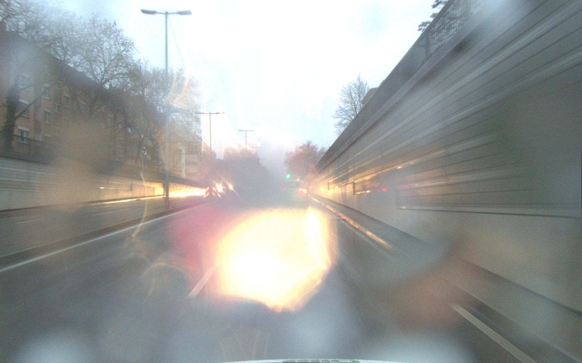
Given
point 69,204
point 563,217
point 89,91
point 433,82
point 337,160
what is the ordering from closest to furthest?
point 563,217 < point 433,82 < point 337,160 < point 69,204 < point 89,91

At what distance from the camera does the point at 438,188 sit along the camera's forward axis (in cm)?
970

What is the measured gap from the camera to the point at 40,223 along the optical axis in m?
27.8

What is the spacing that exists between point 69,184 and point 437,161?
91.4ft

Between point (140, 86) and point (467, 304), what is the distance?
5513cm

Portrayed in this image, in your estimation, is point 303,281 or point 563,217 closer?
point 563,217

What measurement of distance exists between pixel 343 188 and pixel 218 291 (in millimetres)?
18521

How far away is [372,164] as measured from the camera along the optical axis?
17122mm

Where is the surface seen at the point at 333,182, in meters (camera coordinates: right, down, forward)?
(2.34, 0.24, 30.33)

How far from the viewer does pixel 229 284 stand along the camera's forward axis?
6911 mm

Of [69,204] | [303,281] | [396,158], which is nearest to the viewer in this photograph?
[303,281]

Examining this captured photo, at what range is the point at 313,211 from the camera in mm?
24499

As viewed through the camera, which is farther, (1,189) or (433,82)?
(1,189)

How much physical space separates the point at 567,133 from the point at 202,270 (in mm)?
5539

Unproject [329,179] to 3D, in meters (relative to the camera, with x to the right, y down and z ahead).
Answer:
(2.27, 0.06, 33.33)

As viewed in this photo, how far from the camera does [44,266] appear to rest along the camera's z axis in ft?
29.2

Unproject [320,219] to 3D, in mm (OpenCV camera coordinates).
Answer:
(1213, 1953, 24345)

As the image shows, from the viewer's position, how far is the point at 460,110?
330 inches

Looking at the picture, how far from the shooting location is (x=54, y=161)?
96.5 ft

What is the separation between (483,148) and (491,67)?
115cm

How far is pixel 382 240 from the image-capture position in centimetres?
1194

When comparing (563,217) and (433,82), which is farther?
(433,82)

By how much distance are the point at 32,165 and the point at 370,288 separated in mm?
25477
